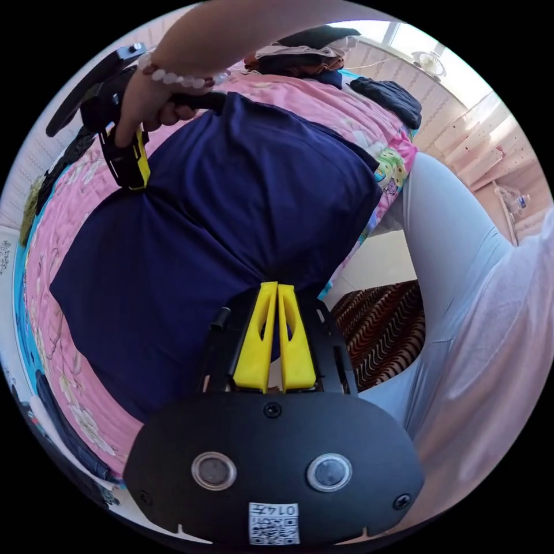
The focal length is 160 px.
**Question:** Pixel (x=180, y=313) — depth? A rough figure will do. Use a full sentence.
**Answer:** Measured from the camera, pixel (x=180, y=313) is 14 cm away.

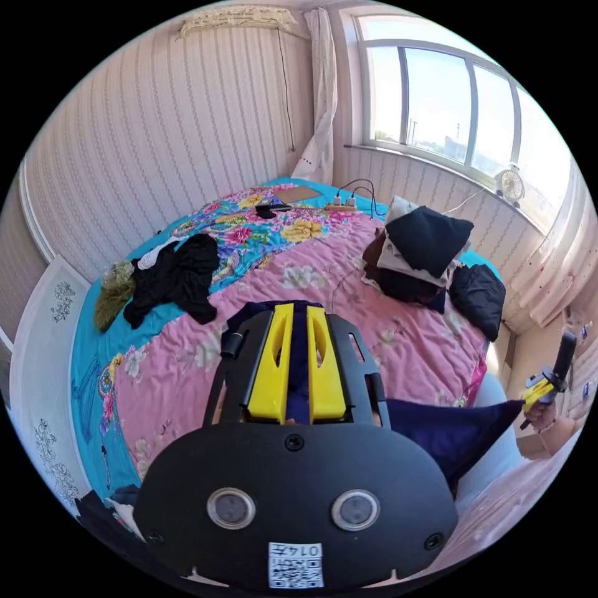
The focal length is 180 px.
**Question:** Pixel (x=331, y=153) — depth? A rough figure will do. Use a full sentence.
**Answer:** Measured from the camera, pixel (x=331, y=153) is 146 cm away.

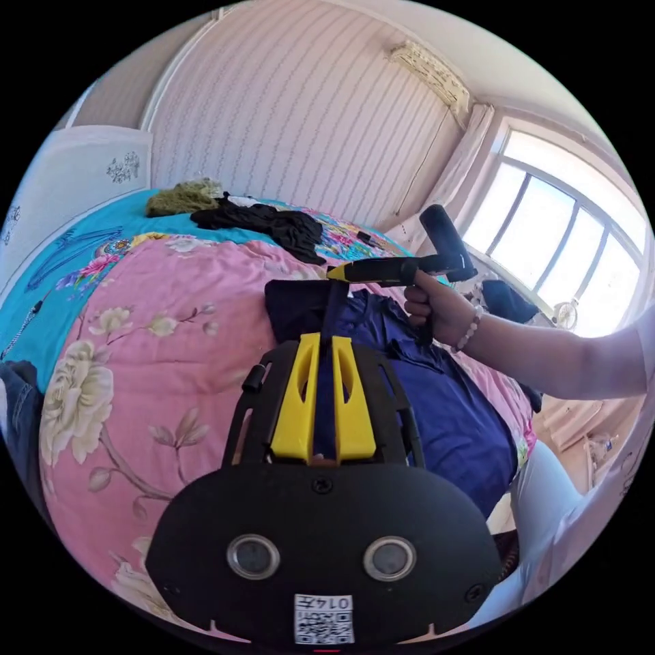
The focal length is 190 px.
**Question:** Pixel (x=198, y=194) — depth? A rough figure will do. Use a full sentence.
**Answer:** Measured from the camera, pixel (x=198, y=194) is 66 cm away.

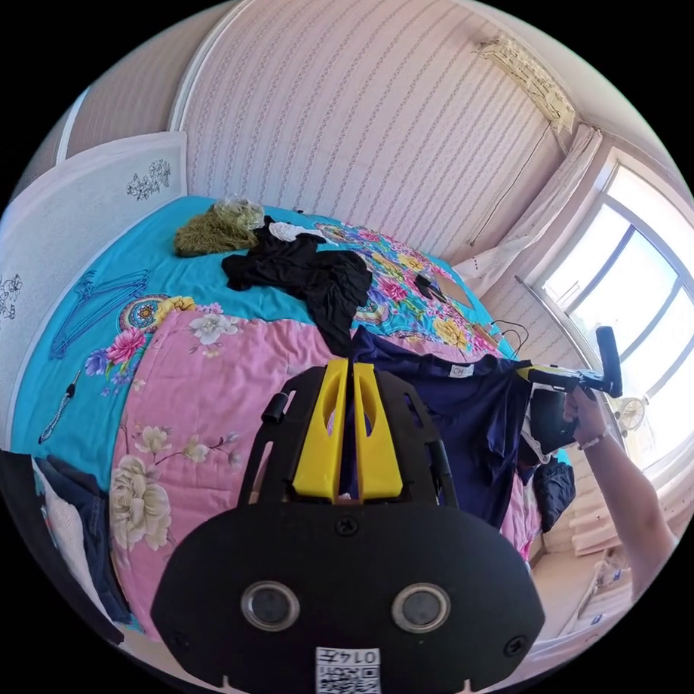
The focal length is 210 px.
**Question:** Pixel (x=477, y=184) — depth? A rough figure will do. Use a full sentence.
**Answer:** Measured from the camera, pixel (x=477, y=184) is 128 cm away.

